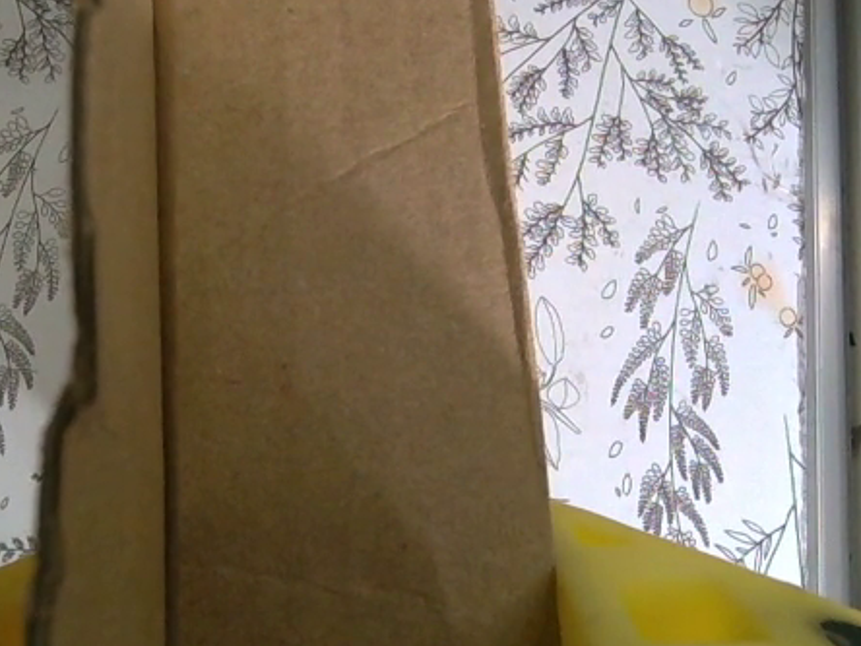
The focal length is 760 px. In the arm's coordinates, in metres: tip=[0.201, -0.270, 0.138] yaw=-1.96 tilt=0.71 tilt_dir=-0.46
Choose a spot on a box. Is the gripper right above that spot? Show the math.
Box: pixel (295, 491)
Spot straight below the gripper: (358, 545)
Error right in the picture ≈ -0.007 m
Error up in the picture ≈ 0.008 m
Picture right, in the arm's axes = (cos(yaw), sin(yaw)) = (cos(-1.96), sin(-1.96)) = (-0.379, -0.925)
Picture up, in the arm's axes = (-sin(yaw), cos(yaw)) = (0.925, -0.379)
Move = error right × picture right + error up × picture up = -0.007 × (-0.379, -0.925) + 0.008 × (0.925, -0.379) = (0.010, 0.003) m
Target = tip + move = (0.201, -0.270) + (0.010, 0.003) = (0.211, -0.267) m
Length of the move = √(0.010² + 0.003²) = 0.010 m
Lined up (within 0.02 m)? 0.010 < 0.02, so yes
